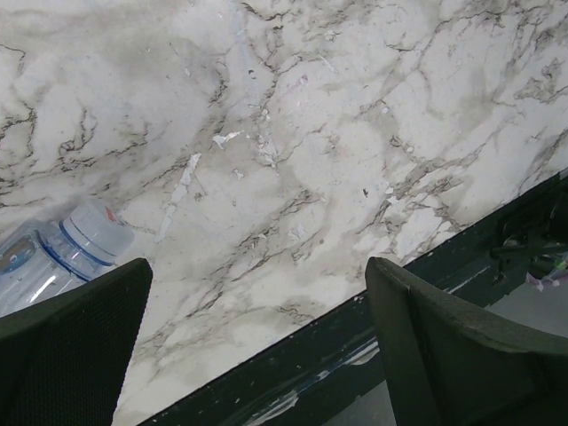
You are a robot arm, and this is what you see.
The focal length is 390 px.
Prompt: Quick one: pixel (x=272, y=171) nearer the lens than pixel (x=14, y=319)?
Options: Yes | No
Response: No

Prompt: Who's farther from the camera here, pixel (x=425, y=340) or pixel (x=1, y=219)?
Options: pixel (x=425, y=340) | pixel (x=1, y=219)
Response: pixel (x=1, y=219)

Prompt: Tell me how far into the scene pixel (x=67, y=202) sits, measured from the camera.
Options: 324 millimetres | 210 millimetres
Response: 210 millimetres

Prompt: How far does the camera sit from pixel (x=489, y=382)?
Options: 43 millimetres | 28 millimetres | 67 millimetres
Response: 67 millimetres

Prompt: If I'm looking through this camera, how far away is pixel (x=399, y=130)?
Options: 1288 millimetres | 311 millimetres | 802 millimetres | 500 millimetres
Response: 311 millimetres

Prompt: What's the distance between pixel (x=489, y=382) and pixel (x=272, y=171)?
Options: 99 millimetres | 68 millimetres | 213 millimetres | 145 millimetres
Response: 213 millimetres

